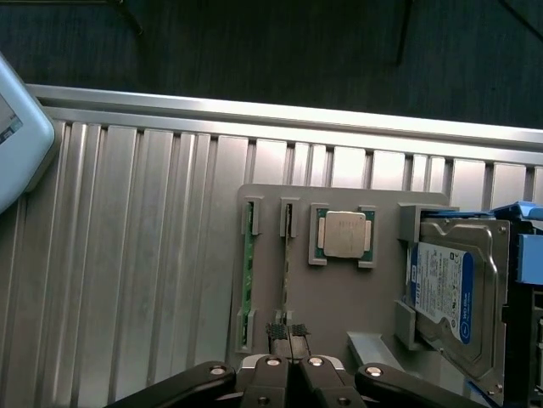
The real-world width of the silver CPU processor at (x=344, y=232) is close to 39 mm.
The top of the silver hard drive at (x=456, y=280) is 150 mm above the tabletop.
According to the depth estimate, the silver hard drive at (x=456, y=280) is 227 mm from the camera.
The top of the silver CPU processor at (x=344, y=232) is 21 mm above the tabletop.
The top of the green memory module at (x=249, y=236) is 31 mm above the tabletop.
